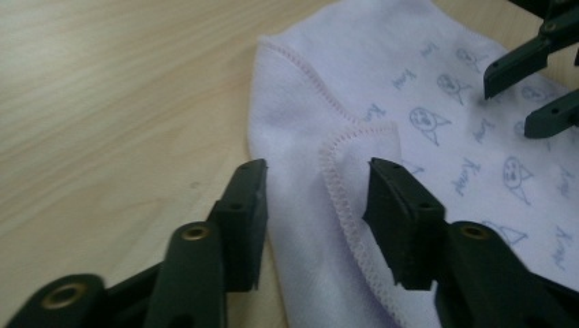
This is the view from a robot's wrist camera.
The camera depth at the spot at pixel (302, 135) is 14.6 cm.
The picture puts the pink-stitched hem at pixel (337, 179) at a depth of 12.2 cm.
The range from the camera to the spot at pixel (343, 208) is 11.0 cm.
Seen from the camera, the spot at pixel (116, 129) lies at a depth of 13.6 cm.
